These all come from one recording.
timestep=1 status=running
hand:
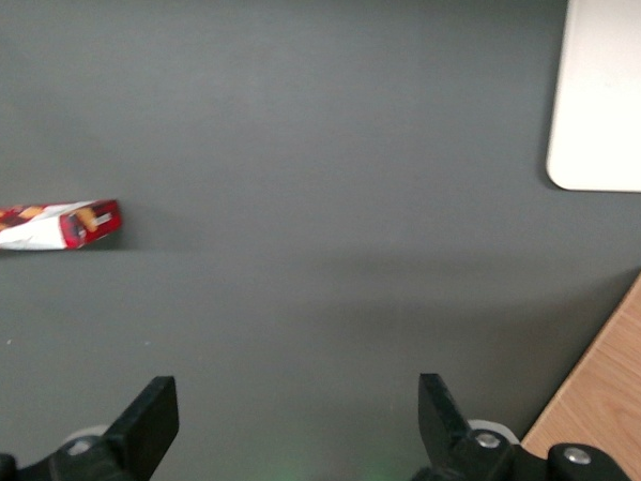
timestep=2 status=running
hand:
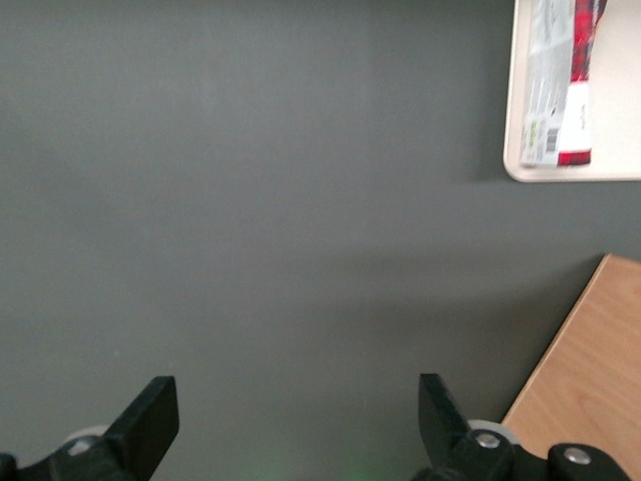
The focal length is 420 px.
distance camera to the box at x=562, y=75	18 inches.
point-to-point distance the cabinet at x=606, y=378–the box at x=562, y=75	15 inches.
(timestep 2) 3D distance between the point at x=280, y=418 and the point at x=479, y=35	25 inches.
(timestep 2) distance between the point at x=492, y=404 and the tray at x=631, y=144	17 inches.
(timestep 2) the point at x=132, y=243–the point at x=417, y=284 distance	16 inches.
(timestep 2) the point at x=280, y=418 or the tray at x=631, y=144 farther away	The point at x=280, y=418.
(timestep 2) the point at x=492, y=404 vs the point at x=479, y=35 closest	The point at x=479, y=35.
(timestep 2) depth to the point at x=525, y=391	24 inches.
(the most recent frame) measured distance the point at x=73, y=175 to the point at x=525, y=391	29 inches.
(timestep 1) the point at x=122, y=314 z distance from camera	25 inches.
